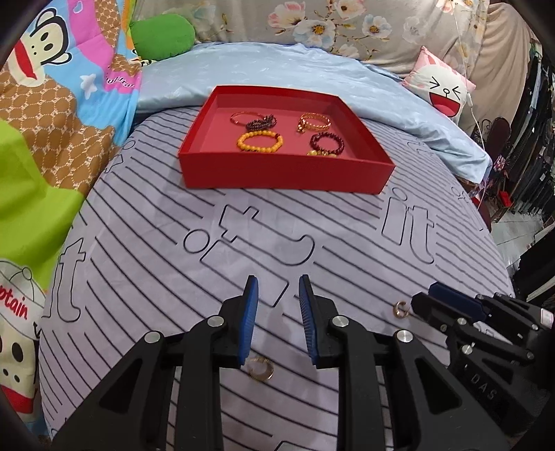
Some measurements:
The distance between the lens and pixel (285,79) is 433 mm.
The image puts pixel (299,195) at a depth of 236 mm.
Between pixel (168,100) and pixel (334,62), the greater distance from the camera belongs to pixel (334,62).
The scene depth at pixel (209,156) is 192 mm.
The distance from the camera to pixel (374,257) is 200 mm.
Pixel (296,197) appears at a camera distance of 234 mm.
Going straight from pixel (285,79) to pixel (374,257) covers 461 mm.
